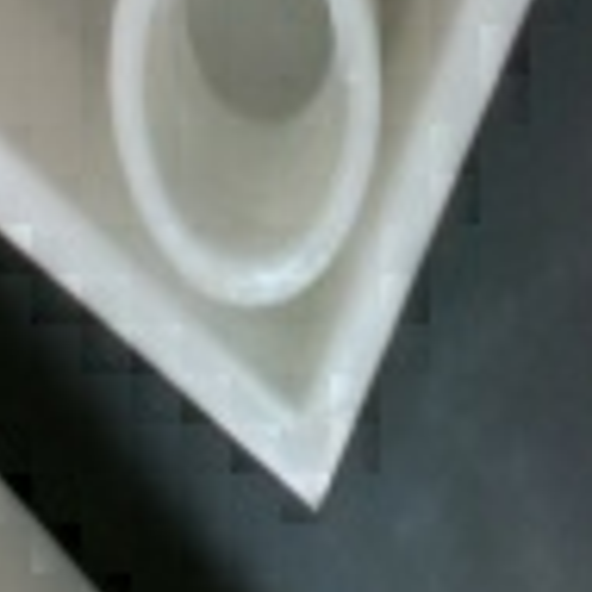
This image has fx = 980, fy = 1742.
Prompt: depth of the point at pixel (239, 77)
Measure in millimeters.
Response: about 147 millimeters

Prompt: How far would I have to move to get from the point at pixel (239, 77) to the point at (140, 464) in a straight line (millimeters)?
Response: about 44 millimeters

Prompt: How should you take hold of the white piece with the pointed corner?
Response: Grip it gently by its raised outer wall, keeping clear of the sharp corner.

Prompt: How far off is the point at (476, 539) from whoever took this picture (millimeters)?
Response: about 169 millimeters

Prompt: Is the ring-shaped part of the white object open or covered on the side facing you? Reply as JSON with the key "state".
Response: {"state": "open"}

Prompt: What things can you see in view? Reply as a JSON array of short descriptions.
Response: ["white object with a pointed corner and a raised rim", "oval ring inside the rim", "dark grey surface", "pale object at the bottom left edge"]

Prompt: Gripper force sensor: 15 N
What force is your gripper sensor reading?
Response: Your gripper force sensor reads 15 N.

